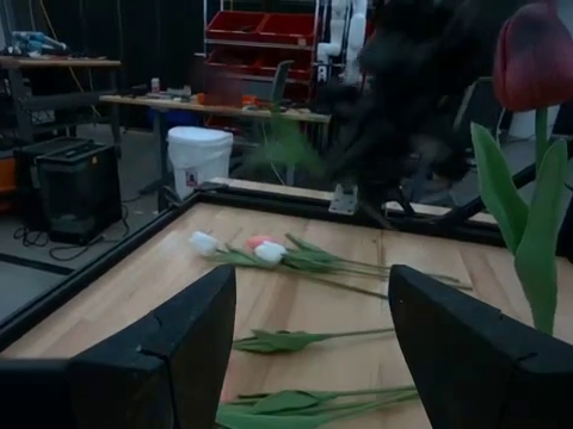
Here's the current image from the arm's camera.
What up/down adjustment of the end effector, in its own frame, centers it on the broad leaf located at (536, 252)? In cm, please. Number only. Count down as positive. 2.0
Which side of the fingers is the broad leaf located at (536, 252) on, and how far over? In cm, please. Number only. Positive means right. 10.7
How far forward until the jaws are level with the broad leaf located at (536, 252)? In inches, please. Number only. 2.6
